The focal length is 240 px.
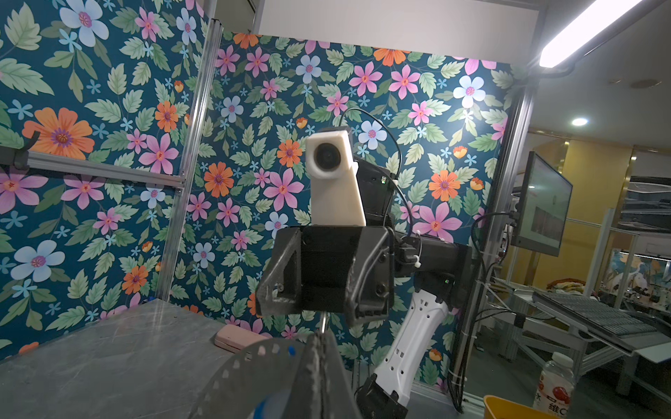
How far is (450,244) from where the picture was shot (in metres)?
0.48

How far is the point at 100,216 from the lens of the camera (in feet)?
1.96

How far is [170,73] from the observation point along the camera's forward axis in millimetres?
705

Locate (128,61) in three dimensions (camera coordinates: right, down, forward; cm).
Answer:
(-53.3, -35.8, 58.0)

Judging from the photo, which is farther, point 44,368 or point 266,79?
point 266,79

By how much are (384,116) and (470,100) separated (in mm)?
253

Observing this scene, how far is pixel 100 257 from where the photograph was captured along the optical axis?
615 mm

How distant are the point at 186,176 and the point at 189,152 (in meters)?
0.08

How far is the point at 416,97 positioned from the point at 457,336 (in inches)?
27.04

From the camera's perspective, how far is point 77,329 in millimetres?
584

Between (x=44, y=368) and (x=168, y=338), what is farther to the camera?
(x=168, y=338)

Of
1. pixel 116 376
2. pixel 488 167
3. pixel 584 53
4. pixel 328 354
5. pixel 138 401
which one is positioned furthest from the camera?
pixel 488 167

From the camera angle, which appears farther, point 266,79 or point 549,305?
point 266,79

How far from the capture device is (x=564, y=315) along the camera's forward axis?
1.586 feet

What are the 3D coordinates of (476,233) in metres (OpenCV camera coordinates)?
(0.419, 0.068, 0.727)

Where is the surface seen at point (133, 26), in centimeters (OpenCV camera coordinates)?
(-51.2, -43.6, 57.5)

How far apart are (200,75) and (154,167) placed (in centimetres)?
34.9

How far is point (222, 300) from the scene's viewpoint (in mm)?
828

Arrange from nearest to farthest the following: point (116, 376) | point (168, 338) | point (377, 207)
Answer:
point (377, 207) → point (116, 376) → point (168, 338)

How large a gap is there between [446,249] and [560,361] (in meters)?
0.59

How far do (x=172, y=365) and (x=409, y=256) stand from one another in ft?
2.00

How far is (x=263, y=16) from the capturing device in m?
0.87

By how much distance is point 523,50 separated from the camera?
0.83 metres
